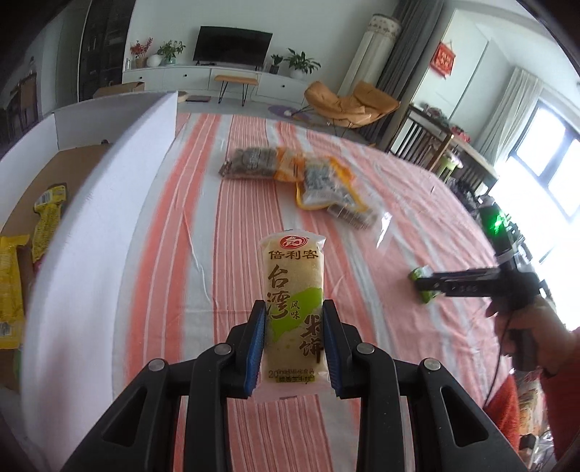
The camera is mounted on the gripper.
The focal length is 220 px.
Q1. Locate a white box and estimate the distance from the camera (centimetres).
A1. 109,225, 14.0 cm

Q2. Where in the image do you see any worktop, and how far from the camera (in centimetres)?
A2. 399,203, 43.3 cm

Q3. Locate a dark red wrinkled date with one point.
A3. dark red wrinkled date not found

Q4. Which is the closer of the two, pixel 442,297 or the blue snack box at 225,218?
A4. can't see any blue snack box

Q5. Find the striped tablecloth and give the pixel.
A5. 381,203

